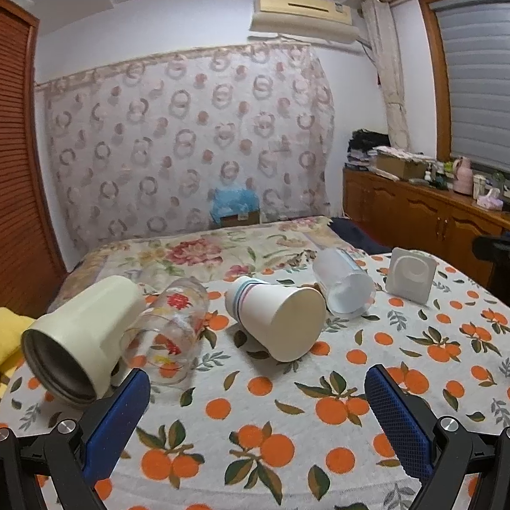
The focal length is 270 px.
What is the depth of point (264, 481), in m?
0.148
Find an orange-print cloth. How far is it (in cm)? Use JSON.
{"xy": [262, 460], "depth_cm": 16.3}
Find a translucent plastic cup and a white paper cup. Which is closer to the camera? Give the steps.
Translucent plastic cup: at (346, 287), depth ≈ 30.2 cm
White paper cup: at (286, 319), depth ≈ 22.2 cm
Comparison: 22.2 < 30.2
Closer: white paper cup
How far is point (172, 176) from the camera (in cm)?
185.5
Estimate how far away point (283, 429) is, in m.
0.185
